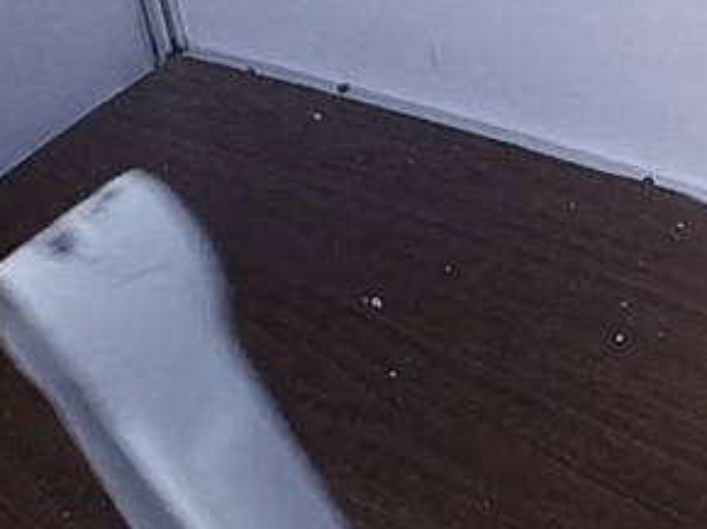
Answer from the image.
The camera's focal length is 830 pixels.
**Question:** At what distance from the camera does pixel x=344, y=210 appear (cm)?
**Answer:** Estimated at 54.1 centimeters.

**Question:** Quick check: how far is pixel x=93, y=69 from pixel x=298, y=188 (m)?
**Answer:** Around 0.305 meters, point to point.

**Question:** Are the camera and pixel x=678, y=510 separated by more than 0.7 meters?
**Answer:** no

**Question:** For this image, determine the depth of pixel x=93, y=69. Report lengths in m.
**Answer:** 0.745 meters or so.

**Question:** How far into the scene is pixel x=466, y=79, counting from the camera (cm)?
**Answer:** About 60.2 centimeters.

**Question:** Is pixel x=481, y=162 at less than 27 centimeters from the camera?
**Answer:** no

